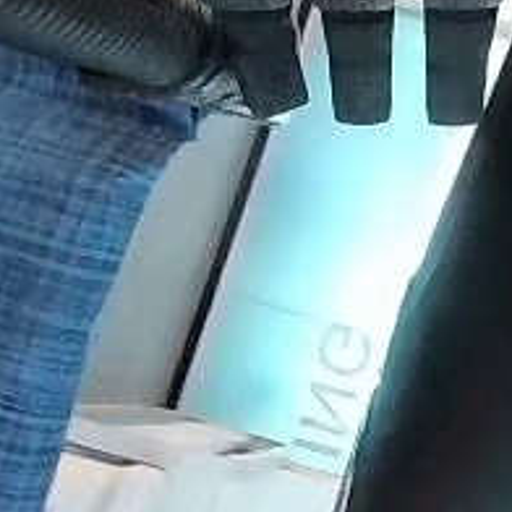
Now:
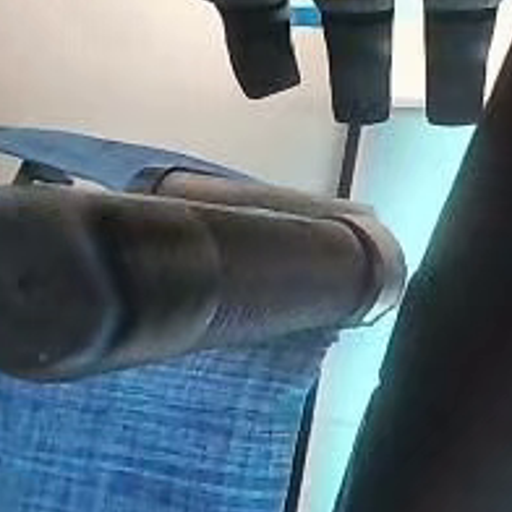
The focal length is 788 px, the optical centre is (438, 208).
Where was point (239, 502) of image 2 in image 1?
[59, 277]
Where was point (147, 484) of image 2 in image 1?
out of view
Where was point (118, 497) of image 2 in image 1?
out of view
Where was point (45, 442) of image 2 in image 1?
out of view
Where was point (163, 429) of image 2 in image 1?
out of view
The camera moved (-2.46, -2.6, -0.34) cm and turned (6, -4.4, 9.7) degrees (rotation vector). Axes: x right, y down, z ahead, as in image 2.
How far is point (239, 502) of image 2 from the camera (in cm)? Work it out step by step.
Match in image 1: (59, 277)
Lens distortion: small
With the camera's turn undone = (59, 277) rotated by (-6, 4.4, -9.7) degrees = (148, 415)
Shift in x = 148 - 239 = -91 px
Pixels from centre = 148 - 438 = -290 px
Depth = (focal length * move right - pixels from centre * move ahead) / shift = (788 * (-2.46) - (-290) * (-0.34)) / (-91) = (-1938.48 - 98.6) / (-91) = -2037.08 / (-91) = 22.4 cm
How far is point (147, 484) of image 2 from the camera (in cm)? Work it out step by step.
Match in image 1: out of view, so can't triangulate
Depth by eye ≈ 23.8 cm
